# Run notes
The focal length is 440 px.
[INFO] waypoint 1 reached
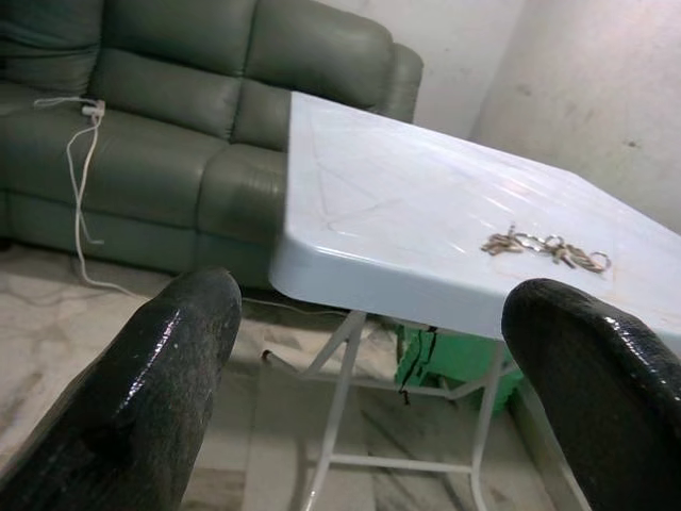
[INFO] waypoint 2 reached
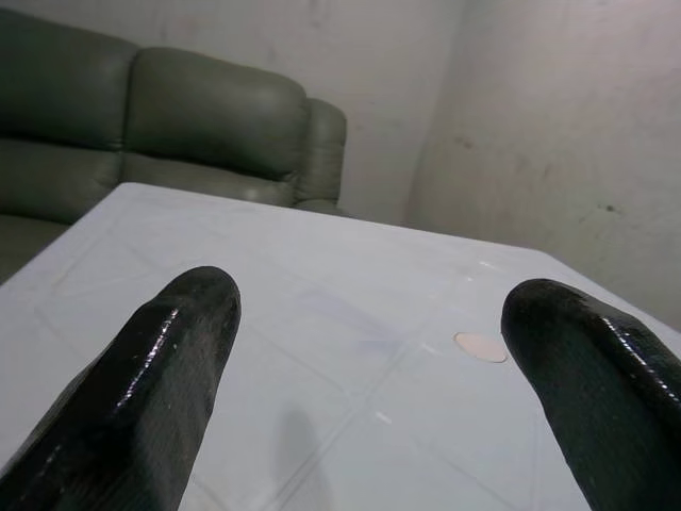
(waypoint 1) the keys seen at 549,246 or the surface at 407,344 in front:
The keys seen at 549,246
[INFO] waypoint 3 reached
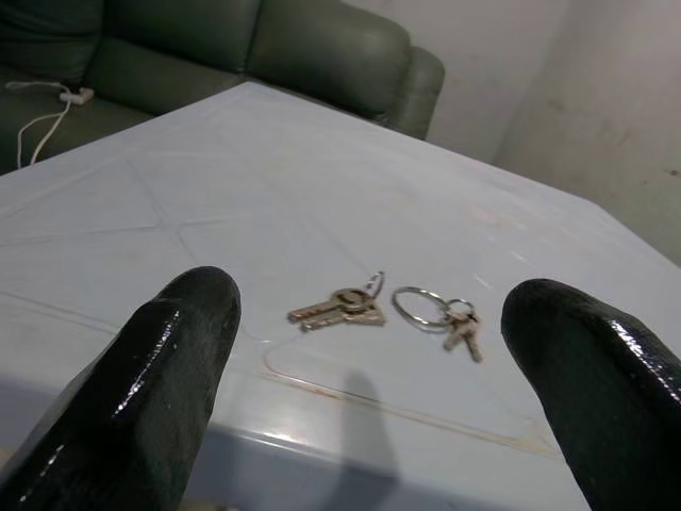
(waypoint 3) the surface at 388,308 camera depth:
265 mm
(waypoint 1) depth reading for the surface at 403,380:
1250 mm
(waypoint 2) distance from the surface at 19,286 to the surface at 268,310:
189 mm
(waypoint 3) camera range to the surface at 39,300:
174 mm
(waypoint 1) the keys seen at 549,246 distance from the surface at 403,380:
865 mm
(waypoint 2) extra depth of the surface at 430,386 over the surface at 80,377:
263 mm
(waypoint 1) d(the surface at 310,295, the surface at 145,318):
236 mm
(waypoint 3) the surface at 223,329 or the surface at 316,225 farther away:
The surface at 316,225
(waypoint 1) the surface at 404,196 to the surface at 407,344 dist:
897 mm
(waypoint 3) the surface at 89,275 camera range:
198 mm
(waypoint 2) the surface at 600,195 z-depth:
937 mm
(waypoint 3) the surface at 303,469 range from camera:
154 mm
